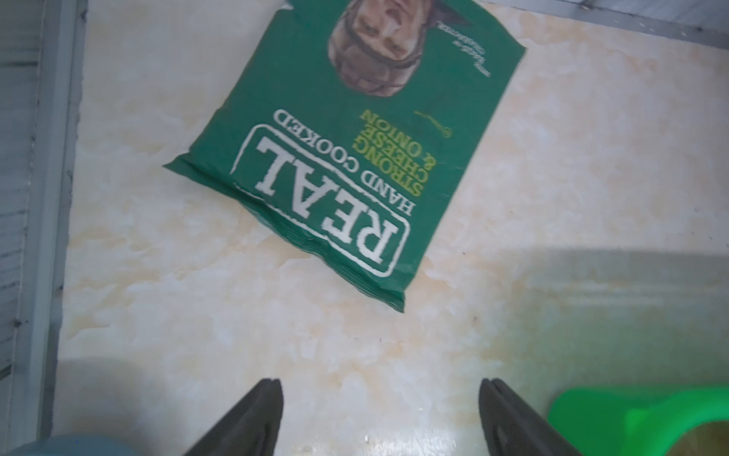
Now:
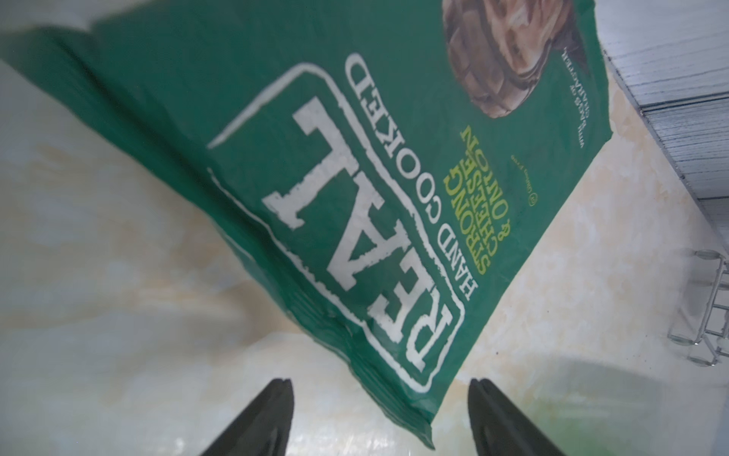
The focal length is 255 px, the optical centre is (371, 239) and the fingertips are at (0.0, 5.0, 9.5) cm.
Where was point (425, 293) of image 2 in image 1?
[363, 213]
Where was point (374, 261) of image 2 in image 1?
[315, 199]
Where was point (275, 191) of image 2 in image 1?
[258, 181]
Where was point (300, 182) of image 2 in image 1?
[267, 174]
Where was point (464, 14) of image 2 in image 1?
[346, 51]
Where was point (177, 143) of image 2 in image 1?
[224, 179]
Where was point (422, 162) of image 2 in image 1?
[333, 142]
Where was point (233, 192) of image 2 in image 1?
[245, 189]
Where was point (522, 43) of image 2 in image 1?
[399, 40]
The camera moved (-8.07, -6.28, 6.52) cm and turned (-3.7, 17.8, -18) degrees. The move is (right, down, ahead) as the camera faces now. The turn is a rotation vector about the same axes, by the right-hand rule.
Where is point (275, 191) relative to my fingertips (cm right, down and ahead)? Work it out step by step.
Same point in image 1: (258, 181)
Lens distortion: small
Without the rotation = (258, 181) rotated by (3.7, -17.8, 18) degrees = (176, 95)
Parallax in x = 176 - 275 = -99 px
Pixels from centre = 176 - 371 = -195 px
Depth = (focal length * move right - pixels from centre * move ahead) / parallax = (255 * (-8.07) - (-195) * 6.52) / (-99) = (-2057.85 - (-1271.4)) / (-99) = -786.45 / (-99) = 7.9 cm
Right of the camera = (x - centre x) * depth / focal length = (275 - 371) * 7.9 / 255 = -3.0 cm
Down from the camera = (y - centre y) * depth / focal length = (191 - 239) * 7.9 / 255 = -1.5 cm
Offset = (right, down, depth) - fingertips = (-3.0, -1.5, 7.9) - (0.0, 5.0, 9.5) = (-3.0, -6.5, -1.6) cm
Is that point where the fingertips would close? no
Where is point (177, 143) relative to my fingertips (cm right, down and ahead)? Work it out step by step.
Same point in image 1: (224, 179)
Lens distortion: small
Without the rotation = (224, 179) rotated by (3.7, -17.8, 18) degrees = (126, 72)
Parallax in y = 72 - 143 = -71 px
Pixels from centre = 72 - 239 = -167 px
Depth = (focal length * move down - pixels from centre * move ahead) / parallax = (255 * (-6.28) - (-167) * 6.52) / (-71) = (-1601.4 - (-1088.84)) / (-71) = -512.56 / (-71) = 7.2 cm
Right of the camera ~ -5.5 cm
Down from the camera ~ -2.5 cm
Offset = (right, down, depth) - fingertips = (-5.5, -2.5, 7.2) - (0.0, 5.0, 9.5) = (-5.5, -7.5, -2.3) cm
Is that point where the fingertips would close? no
